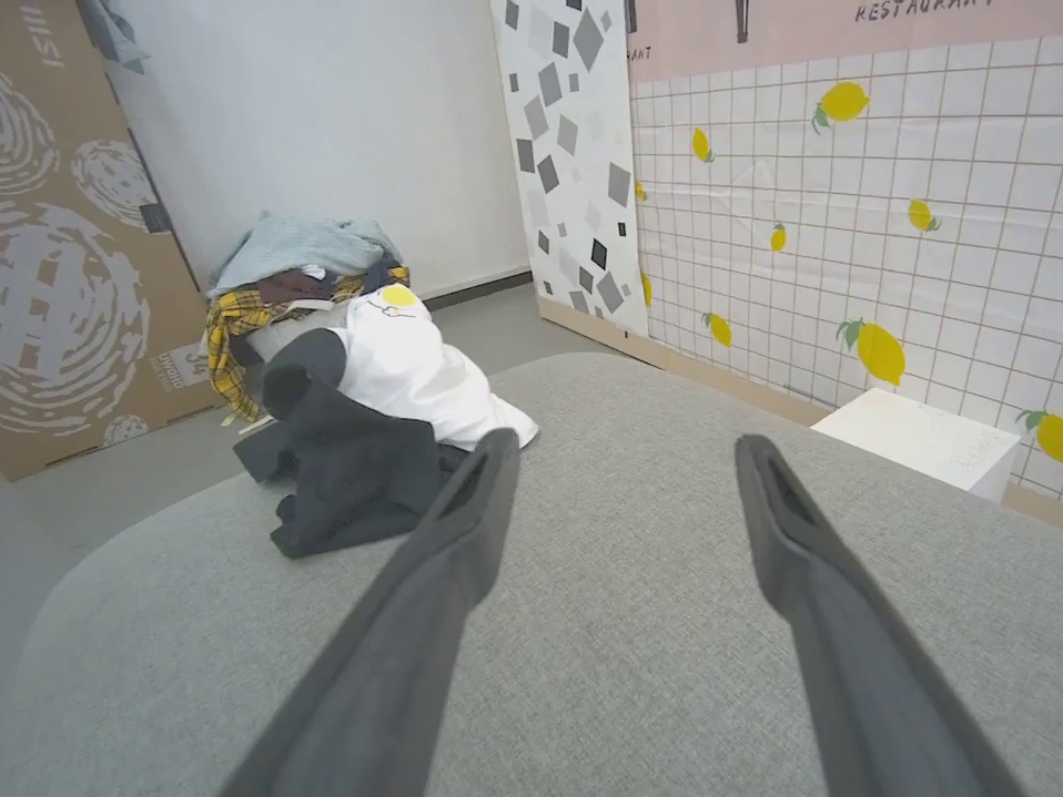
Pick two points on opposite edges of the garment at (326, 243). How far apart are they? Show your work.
Physical size ≈ 38.9 cm
Edges: (229, 260), (384, 234)
Apparent size = sqrt((384 - 229)^2 + (260 - 234)^2) = 157 px
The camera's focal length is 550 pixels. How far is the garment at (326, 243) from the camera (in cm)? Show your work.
Depth = focal length * physical size / apparent size = 550 * 38.9 / 157 = 136.3 cm
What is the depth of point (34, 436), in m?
1.292
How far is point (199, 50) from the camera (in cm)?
139.2
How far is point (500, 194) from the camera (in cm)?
201.5
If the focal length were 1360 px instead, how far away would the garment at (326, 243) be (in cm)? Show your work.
Depth = focal length * physical size / apparent size = 1360 * 38.9 / 157 = 337.0 cm
